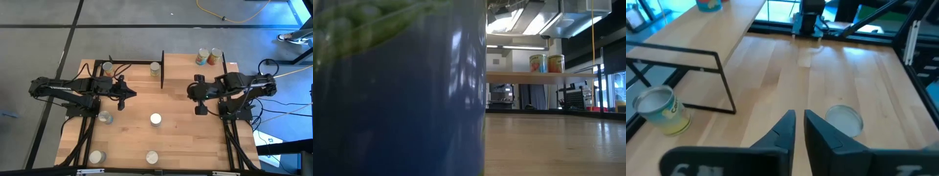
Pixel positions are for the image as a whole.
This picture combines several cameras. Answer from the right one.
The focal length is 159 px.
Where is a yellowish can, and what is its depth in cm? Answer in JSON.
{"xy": [660, 110], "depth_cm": 29.1}
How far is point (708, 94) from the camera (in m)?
0.44
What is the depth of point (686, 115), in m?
0.36
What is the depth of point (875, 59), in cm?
57.6
